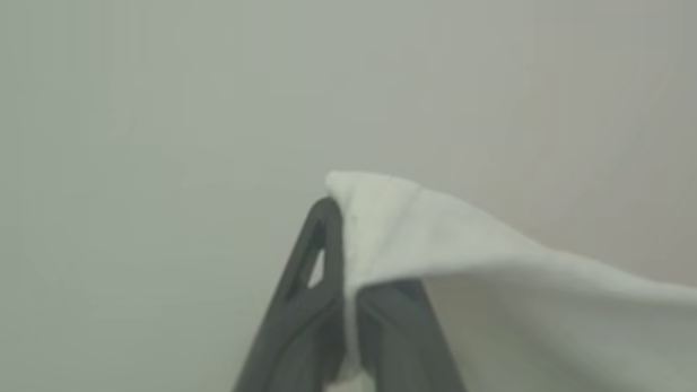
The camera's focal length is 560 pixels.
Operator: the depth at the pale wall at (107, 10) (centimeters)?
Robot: 35
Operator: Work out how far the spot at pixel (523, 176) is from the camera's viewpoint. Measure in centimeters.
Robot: 29
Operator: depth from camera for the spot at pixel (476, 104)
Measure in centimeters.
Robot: 30
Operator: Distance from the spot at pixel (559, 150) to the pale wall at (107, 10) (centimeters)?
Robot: 29
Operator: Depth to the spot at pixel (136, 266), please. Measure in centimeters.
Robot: 28
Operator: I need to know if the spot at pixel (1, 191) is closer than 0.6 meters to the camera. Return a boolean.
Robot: True
